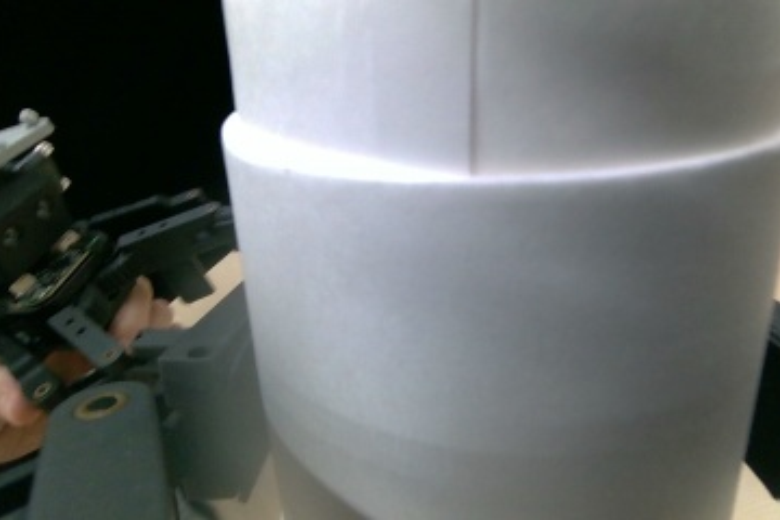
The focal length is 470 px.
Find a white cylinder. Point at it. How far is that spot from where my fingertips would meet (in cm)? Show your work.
Where the fingertips would meet: at (480, 287), depth ≈ 11.2 cm
White cylinder: at (512, 163), depth ≈ 4.1 cm
Ahead = object depth − fingertip depth = 4.1 − 11.2 = -7.1 cm
Right of the fingertips ≈ -0.3 cm
Down from the fingertips ≈ -1.5 cm
Total distance = √(ahead² + right² + down²) = √((-7.1)² + (-0.3)² + (-1.5)²) = 7.3 cm
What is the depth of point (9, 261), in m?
0.199
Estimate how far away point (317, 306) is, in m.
0.051
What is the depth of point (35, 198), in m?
0.209
